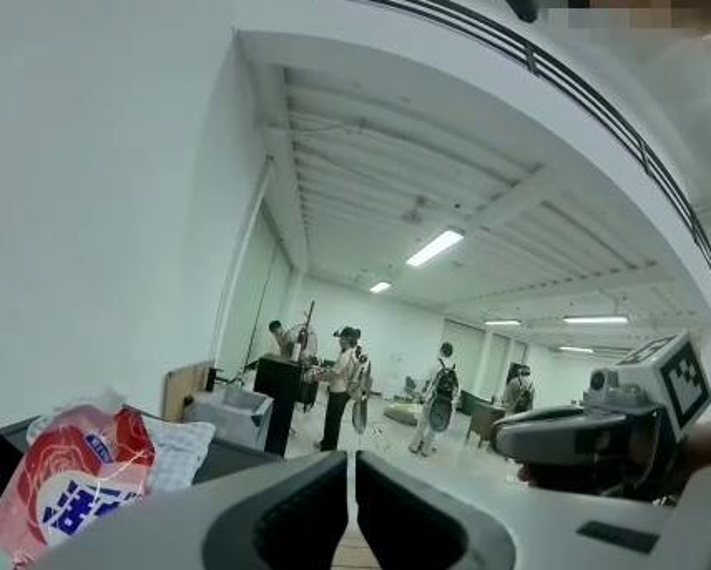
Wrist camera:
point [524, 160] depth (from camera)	1.5 metres.
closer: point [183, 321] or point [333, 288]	Point [183, 321].
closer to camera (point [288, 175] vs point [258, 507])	Point [258, 507].
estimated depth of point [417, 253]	3.1 metres.
